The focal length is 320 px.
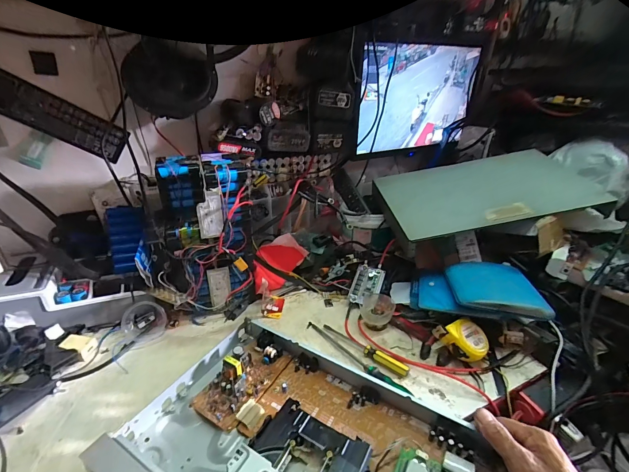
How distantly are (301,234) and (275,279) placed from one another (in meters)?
0.12

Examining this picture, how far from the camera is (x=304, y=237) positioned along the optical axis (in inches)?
29.41

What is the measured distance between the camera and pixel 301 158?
76.8cm

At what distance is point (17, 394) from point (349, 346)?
1.593ft

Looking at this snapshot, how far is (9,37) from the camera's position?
20.29 inches

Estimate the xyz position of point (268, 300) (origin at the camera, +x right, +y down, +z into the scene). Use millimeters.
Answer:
(-97, 134, 661)

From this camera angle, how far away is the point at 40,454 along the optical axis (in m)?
0.40

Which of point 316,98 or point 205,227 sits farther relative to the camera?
point 316,98

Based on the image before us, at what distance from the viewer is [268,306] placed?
647 mm

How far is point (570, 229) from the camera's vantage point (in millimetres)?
711

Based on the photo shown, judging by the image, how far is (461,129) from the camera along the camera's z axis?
90.7 cm

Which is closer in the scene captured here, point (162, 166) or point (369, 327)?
point (162, 166)

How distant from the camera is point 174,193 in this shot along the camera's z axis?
54.2 centimetres

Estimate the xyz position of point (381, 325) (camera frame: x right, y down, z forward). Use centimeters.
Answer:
(12.3, 16.6, 59.2)

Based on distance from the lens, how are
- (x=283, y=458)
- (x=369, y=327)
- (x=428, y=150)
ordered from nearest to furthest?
(x=283, y=458), (x=369, y=327), (x=428, y=150)

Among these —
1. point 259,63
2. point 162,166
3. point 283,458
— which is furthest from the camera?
point 259,63

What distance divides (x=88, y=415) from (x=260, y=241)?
44.9cm

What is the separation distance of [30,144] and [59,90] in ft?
0.36

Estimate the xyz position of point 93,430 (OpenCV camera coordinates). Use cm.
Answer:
(-29.4, 25.8, 42.4)

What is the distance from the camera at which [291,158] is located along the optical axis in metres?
0.76

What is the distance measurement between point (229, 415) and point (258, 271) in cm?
28.1

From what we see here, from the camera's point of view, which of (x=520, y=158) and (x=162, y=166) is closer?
(x=162, y=166)

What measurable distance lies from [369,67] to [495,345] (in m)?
0.62
